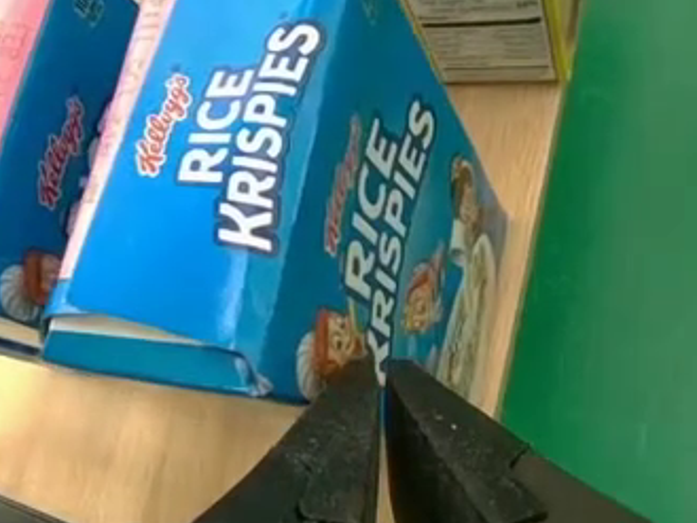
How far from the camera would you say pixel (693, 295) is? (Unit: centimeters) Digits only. 31.7
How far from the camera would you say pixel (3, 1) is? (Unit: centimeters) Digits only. 12.4
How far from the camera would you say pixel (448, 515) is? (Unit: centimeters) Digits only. 7.0
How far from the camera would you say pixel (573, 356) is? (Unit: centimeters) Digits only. 32.5
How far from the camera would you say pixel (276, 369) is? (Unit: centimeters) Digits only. 9.1
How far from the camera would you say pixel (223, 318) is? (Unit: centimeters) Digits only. 8.6
